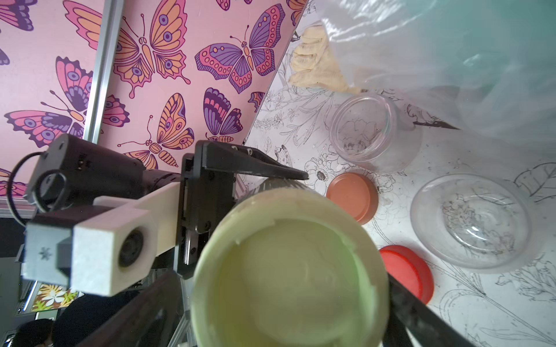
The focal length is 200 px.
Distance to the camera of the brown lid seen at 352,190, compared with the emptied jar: farther.
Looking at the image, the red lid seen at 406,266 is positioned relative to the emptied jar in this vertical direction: down.
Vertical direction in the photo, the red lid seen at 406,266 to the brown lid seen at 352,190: up.
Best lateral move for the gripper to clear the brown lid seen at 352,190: left.
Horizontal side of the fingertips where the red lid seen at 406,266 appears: right
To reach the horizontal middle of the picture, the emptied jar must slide left.
